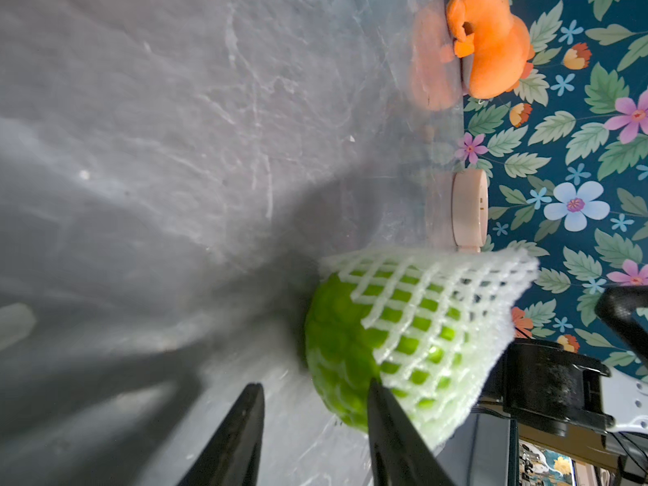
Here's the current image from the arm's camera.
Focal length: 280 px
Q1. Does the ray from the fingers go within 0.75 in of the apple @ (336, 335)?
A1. Yes.

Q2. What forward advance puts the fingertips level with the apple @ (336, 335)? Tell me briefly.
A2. The remaining forward travel before the fingers are even with the apple @ (336, 335) is 0.8 in.

